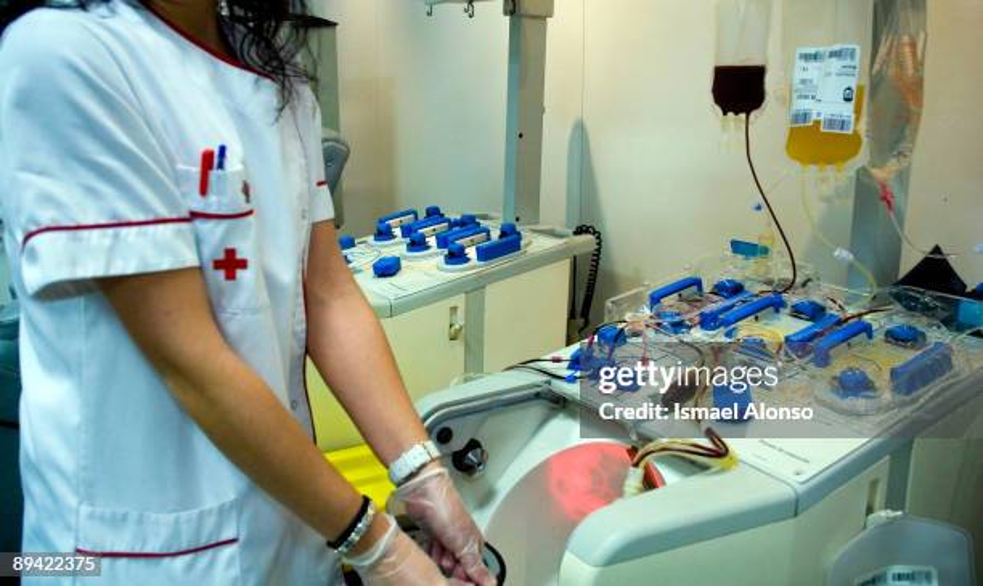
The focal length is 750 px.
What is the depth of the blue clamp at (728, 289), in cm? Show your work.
Edges: (713, 285), (744, 291)
Real span ~ 6.0 cm
Span in pixels = sqrt((744 - 713)**2 + (291 - 285)**2) = 32 px
Depth = focal length * real span / span in pixels = 750 * 6.0 / 32 = 140.6 cm
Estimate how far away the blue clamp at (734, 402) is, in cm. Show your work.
Edges: (712, 401), (752, 401)
Real span ~ 5.7 cm
Span in pixels = 752 - 712 = 40 px
Depth = focal length * real span / span in pixels = 750 * 5.7 / 40 = 106.9 cm
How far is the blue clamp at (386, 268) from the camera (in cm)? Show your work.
Edges: (371, 266), (402, 266)
Real span ~ 7.0 cm
Span in pixels = 402 - 371 = 31 px
Depth = focal length * real span / span in pixels = 750 * 7.0 / 31 = 169.4 cm
